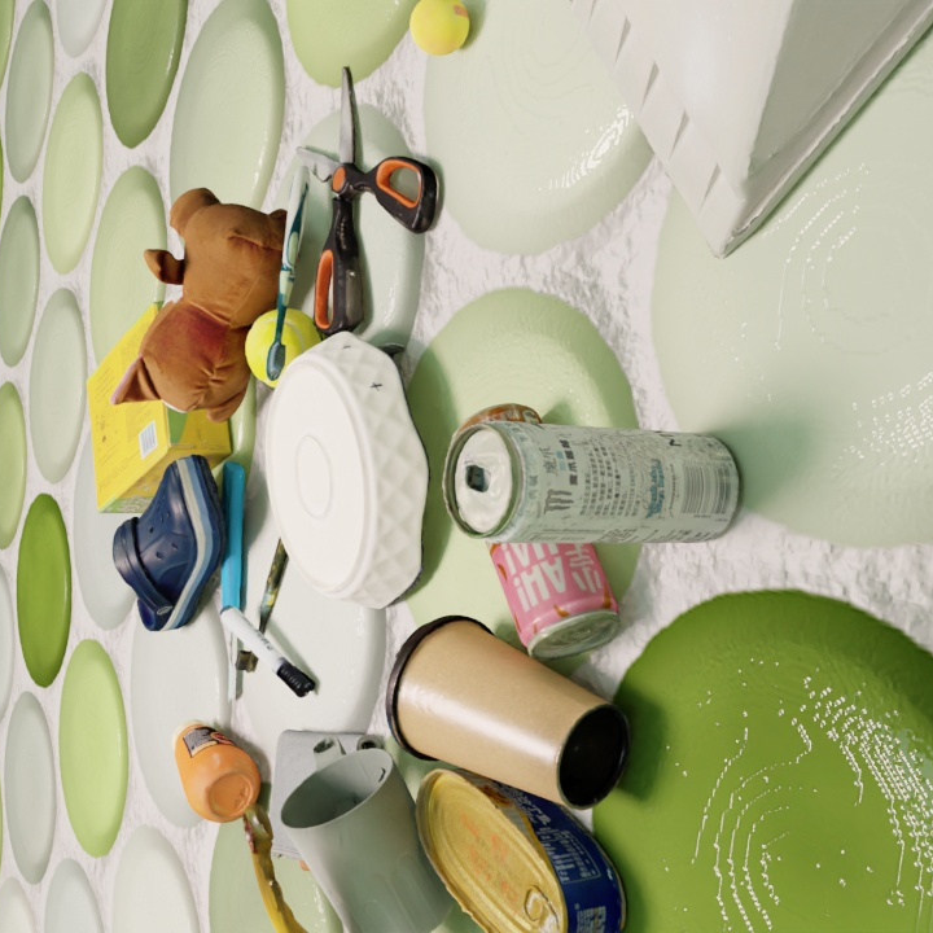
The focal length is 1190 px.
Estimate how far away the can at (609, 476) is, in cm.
58.6
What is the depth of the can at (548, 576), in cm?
69.6
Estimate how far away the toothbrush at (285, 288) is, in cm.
94.3
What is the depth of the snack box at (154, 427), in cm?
121.3
